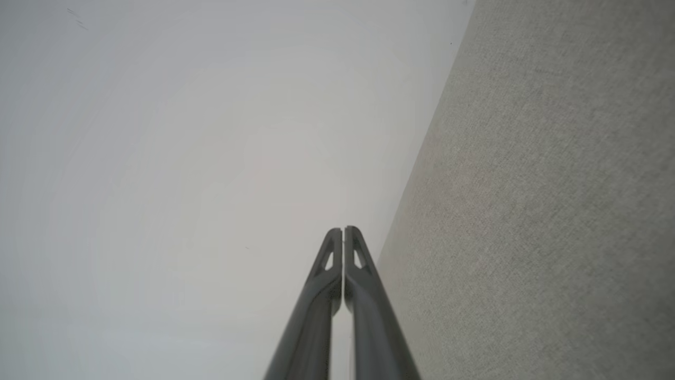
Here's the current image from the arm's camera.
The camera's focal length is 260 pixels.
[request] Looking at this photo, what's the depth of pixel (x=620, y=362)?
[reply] 0.115 m
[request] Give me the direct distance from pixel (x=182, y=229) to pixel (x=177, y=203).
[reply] 0.071 m
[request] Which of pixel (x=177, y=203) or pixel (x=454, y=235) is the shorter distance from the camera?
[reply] Pixel (x=454, y=235)
